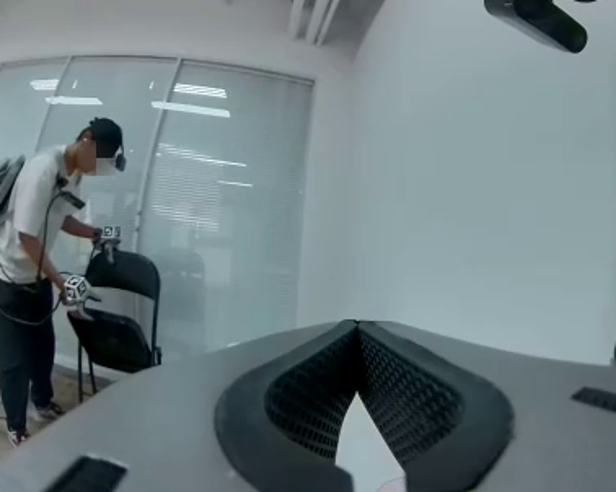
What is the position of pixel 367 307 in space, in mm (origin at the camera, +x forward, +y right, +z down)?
(1262, 300, 324)

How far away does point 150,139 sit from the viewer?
1489mm

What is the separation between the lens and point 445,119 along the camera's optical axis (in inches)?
25.53

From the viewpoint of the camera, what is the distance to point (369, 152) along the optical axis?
1.280 meters

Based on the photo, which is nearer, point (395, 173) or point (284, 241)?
point (395, 173)

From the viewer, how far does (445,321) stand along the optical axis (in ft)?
2.215

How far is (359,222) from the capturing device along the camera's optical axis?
1.410m

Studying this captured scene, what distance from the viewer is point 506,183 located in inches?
17.82

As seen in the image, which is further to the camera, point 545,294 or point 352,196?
point 352,196

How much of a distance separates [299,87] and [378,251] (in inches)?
53.82

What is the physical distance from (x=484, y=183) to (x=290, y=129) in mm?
1426

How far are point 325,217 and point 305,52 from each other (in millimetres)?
1324

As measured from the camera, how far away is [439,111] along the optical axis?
0.679m

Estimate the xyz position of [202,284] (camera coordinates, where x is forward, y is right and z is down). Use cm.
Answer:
(162.1, -68.6, 25.9)

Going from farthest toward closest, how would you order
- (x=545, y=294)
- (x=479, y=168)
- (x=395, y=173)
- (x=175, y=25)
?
(x=175, y=25), (x=395, y=173), (x=479, y=168), (x=545, y=294)

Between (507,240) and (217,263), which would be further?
(217,263)

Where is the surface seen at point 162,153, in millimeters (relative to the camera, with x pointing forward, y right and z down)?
(1513, -1000, -576)

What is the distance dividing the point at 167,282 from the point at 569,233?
1.913 metres

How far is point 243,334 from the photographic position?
5.526 feet

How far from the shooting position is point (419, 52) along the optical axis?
29.59 inches

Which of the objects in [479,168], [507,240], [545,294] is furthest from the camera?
[479,168]

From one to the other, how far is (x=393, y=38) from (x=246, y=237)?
1.489 meters

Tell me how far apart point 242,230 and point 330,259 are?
0.620 meters
